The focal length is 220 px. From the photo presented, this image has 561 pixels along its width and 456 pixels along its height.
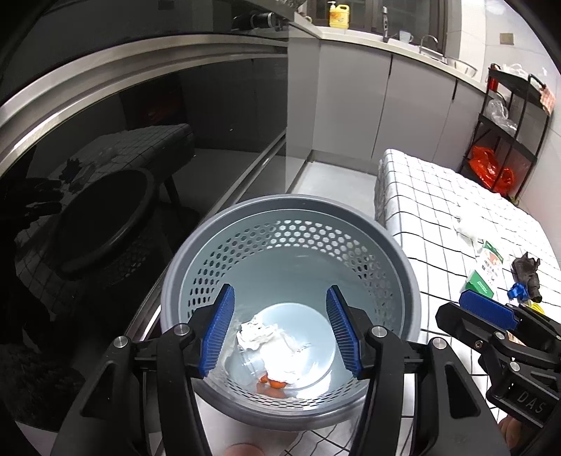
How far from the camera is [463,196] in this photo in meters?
0.35

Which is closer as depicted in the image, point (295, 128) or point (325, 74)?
point (295, 128)

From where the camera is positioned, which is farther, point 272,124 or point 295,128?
point 295,128

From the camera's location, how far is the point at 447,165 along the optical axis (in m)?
0.90

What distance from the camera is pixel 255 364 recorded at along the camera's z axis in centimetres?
34.8

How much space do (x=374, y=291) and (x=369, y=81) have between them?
1028 millimetres

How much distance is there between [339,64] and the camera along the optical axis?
0.78 metres

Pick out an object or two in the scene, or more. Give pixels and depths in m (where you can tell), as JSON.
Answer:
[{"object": "grey perforated trash basket", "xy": [291, 214], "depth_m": 0.294}, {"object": "black rack", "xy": [508, 130]}, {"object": "clear plastic cup", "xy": [242, 368]}]

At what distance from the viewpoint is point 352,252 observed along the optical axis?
11.31 inches

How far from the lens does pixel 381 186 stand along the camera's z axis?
0.43 metres

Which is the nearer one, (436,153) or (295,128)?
(295,128)

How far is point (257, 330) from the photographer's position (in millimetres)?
381

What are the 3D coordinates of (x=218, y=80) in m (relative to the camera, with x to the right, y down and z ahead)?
(-0.098, -0.244, 0.265)

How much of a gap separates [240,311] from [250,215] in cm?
18.8

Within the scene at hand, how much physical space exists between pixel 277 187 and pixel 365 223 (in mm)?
512

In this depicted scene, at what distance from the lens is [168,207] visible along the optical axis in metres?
0.27

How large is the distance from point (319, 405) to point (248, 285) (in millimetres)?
240

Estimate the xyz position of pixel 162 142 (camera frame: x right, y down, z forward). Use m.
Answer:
(-0.146, -0.113, 0.218)
